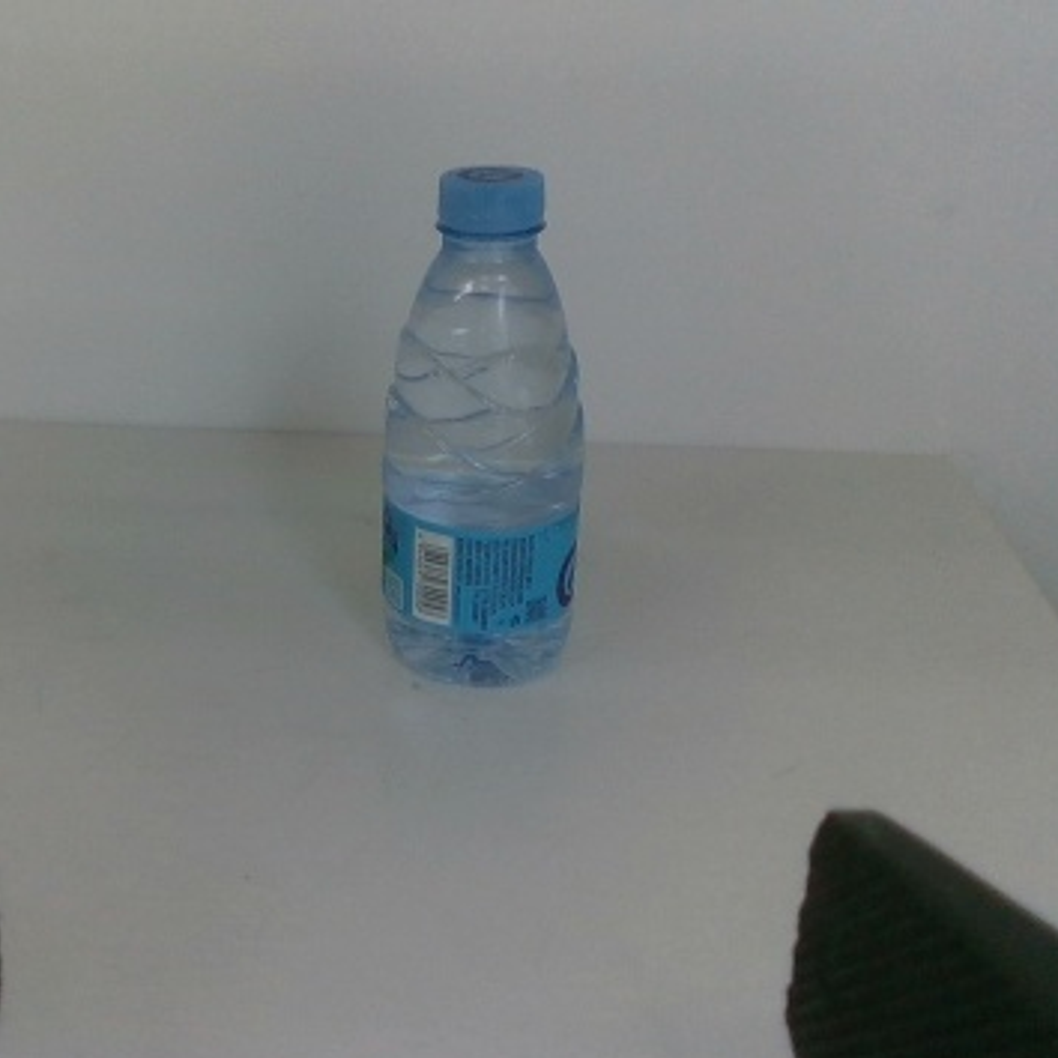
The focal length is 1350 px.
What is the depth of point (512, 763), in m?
0.411
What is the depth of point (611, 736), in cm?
42.3
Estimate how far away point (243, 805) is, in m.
0.395
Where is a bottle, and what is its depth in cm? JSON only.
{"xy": [482, 404], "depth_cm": 40.8}
